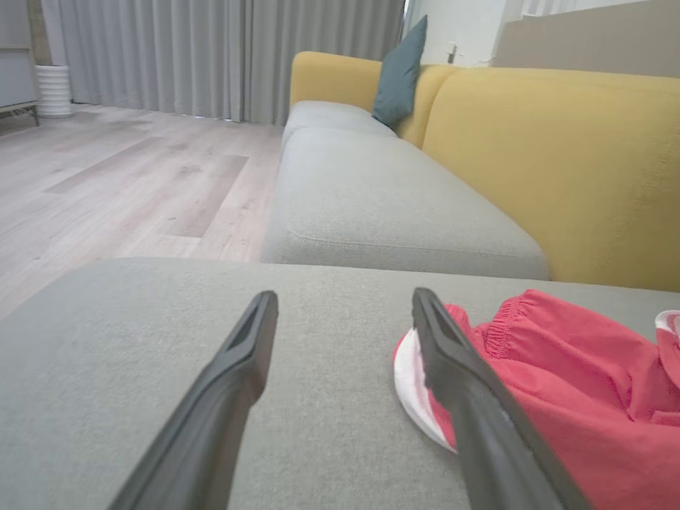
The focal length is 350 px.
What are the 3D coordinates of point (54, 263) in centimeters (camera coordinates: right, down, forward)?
(-83.2, 2.5, 99.1)

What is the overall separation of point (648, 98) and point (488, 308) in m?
0.53

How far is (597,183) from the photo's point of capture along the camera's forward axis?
633 mm

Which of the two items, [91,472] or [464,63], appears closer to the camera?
[91,472]

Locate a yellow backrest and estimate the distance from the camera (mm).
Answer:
(598, 163), 636 mm

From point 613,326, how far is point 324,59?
2786 millimetres

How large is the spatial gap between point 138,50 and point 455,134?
3257 millimetres

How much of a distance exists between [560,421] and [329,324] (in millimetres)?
200

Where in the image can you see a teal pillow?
[401, 71]

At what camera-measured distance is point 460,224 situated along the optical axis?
2.249ft

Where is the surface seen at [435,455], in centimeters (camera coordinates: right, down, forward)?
(6.4, 13.4, 22.2)

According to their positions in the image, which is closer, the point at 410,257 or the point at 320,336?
the point at 320,336

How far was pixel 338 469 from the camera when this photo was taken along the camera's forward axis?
0.682ft

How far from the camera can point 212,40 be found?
3.16m

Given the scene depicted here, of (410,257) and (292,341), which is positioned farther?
(410,257)

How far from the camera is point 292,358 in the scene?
0.931 ft

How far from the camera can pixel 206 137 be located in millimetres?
2675

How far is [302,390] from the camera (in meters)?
0.26

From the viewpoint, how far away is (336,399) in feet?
0.83
